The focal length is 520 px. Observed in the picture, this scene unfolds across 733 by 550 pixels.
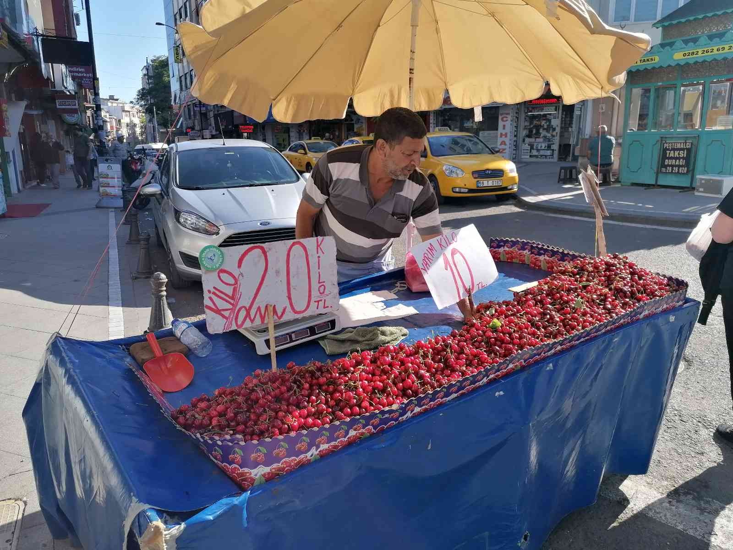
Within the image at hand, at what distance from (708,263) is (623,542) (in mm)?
1791

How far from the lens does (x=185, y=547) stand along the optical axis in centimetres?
143

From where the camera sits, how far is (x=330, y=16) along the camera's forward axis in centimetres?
308

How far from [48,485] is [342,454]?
71.1 inches

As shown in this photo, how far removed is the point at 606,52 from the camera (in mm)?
2812

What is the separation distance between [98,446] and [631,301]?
8.04ft

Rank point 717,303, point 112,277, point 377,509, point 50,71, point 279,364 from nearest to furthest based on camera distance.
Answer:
point 377,509 → point 279,364 → point 717,303 → point 112,277 → point 50,71

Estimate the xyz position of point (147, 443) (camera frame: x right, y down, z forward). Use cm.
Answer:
(-73, 56, 175)

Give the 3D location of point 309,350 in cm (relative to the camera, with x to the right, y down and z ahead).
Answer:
(-27, 35, 242)

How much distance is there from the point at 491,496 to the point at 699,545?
1368 millimetres

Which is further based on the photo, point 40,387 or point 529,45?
point 529,45

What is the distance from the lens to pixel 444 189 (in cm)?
1315

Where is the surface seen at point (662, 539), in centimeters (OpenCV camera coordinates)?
(152, 136, 270)

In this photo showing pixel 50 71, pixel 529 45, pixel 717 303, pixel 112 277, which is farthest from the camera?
pixel 50 71

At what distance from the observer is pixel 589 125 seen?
21.6 m

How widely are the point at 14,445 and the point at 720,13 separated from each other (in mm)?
16231

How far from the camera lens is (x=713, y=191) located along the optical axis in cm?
1268

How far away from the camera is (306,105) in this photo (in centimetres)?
366

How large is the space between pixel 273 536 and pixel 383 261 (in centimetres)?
229

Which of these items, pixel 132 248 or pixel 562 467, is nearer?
pixel 562 467

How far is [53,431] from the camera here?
2.35 meters

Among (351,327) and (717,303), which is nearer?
(351,327)

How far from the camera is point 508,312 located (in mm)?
2516
